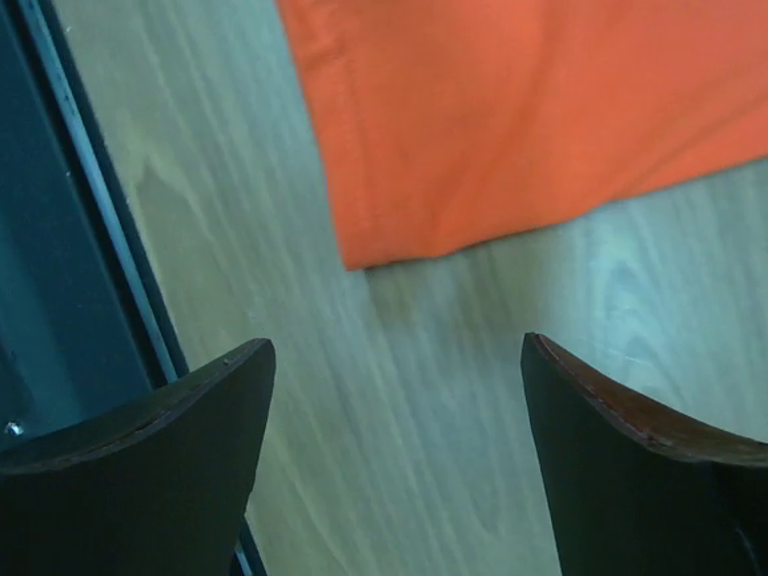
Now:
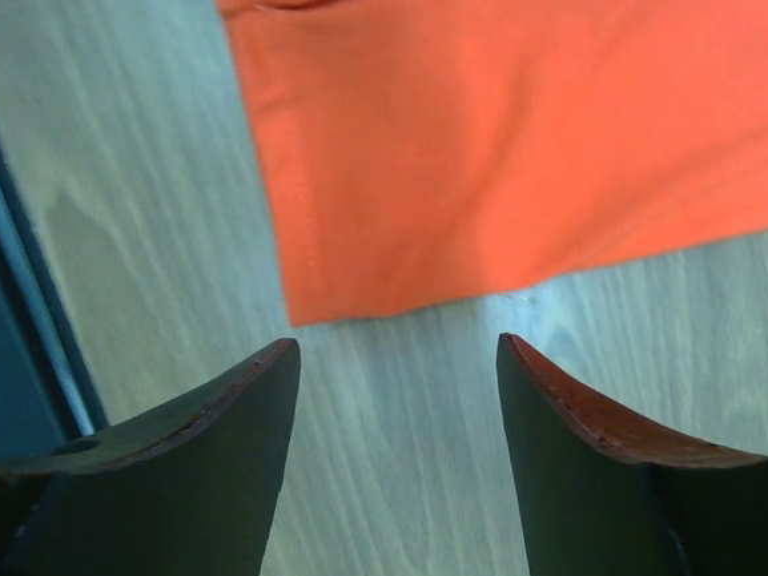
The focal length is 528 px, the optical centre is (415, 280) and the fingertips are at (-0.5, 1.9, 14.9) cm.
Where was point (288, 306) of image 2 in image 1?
[341, 254]
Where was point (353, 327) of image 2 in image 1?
[406, 270]
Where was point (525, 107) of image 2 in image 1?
[557, 33]
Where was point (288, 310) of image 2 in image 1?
[341, 257]
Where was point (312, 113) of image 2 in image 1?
[354, 63]
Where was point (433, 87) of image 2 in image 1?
[466, 24]
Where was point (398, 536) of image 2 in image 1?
[467, 495]
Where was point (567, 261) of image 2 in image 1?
[618, 187]
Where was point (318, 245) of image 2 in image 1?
[366, 193]
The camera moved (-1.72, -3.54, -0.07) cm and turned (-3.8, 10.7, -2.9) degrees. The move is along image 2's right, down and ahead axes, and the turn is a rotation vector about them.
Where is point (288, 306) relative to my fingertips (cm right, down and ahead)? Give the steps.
Match in image 1: (341, 254)
Lens distortion: small
With the camera's turn undone = (341, 254) rotated by (3.8, -10.7, 2.9) degrees = (238, 210)
Disparity in y = 210 - 306 = -96 px
Pixels from centre = 210 - 280 = -70 px
Depth = (focal length · move down - pixels from centre · move ahead) / disparity = (528 · (-3.54) - (-70) · (-0.07)) / (-96) = (-1869.12 - 4.9) / (-96) = -1874.02 / (-96) = 19.5 cm
Right of the camera = (x - centre x) · depth / focal length = (288 - 415) · 19.5 / 528 = -4.7 cm
Down from the camera = (y - centre y) · depth / focal length = (306 - 280) · 19.5 / 528 = 1.0 cm
From the fingertips = (right, down, depth) - fingertips = (-4.7, 1.0, 19.5) - (-0.5, 1.9, 14.9) = (-4.2, -0.9, 4.6) cm
Would closing now pinch that exact spot? no
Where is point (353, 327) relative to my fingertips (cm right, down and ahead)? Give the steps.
Match in image 1: (406, 270)
Lens distortion: small
With the camera's turn undone = (406, 270) rotated by (3.8, -10.7, 2.9) degrees = (307, 231)
Disparity in y = 231 - 327 = -96 px
Pixels from centre = 231 - 280 = -49 px
Depth = (focal length · move down - pixels from centre · move ahead) / disparity = (528 · (-3.54) - (-49) · (-0.07)) / (-96) = (-1869.12 - 3.43) / (-96) = -1872.55 / (-96) = 19.5 cm
Right of the camera = (x - centre x) · depth / focal length = (353 - 415) · 19.5 / 528 = -2.3 cm
Down from the camera = (y - centre y) · depth / focal length = (327 - 280) · 19.5 / 528 = 1.7 cm
From the fingertips = (right, down, depth) - fingertips = (-2.3, 1.7, 19.5) - (-0.5, 1.9, 14.9) = (-1.8, -0.2, 4.6) cm
Would closing now pinch that exact spot? no
